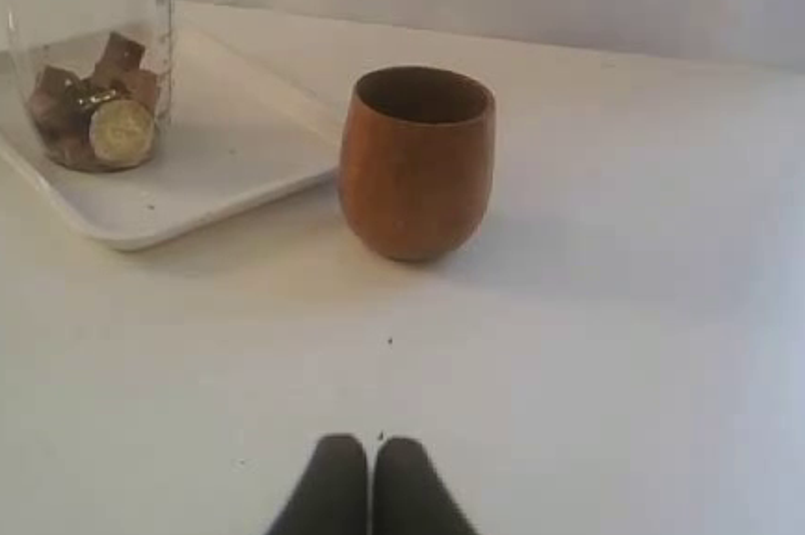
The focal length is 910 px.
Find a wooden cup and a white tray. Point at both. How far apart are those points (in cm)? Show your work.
Wooden cup: at (419, 143), depth ≈ 39.5 cm
White tray: at (248, 140), depth ≈ 53.8 cm
Gap in the image plane ≈ 9.5 cm
Depth gap = 53.8 - 39.5 = 14.3 cm
Total distance = √(gap in the image plane² + depth gap²) = √(9.5² + 14.3²) = 17.2 cm
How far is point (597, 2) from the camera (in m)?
0.697
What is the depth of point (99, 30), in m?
0.443
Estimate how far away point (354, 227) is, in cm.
43.8
